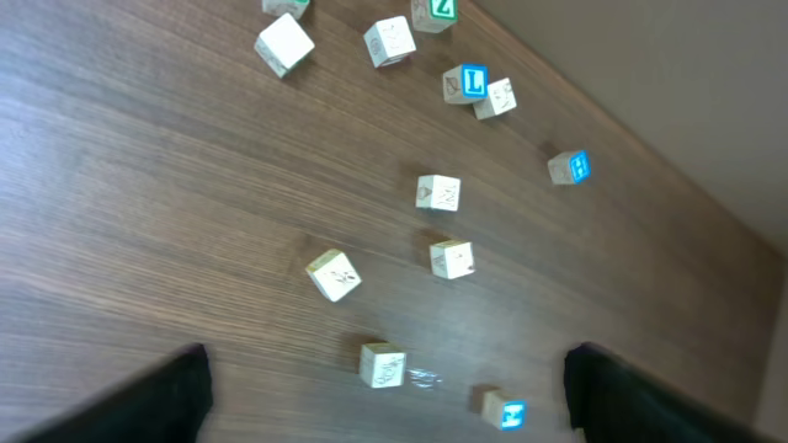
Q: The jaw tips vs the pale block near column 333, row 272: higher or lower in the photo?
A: In the photo, the jaw tips appear lower than the pale block near column 333, row 272.
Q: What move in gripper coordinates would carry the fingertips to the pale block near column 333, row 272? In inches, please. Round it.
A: Move 2 in to the left, 4 in down and 8 in forward.
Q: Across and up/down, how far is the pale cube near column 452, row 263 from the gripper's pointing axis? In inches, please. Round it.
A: In the gripper's frame, pointing the fingers straight at the pale cube near column 452, row 263 calls for a shift of 2 in to the right and 5 in down.
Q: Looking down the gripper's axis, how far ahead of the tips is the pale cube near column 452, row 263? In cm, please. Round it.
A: Roughly 25 cm.
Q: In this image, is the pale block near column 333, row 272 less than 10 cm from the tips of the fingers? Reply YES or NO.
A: NO
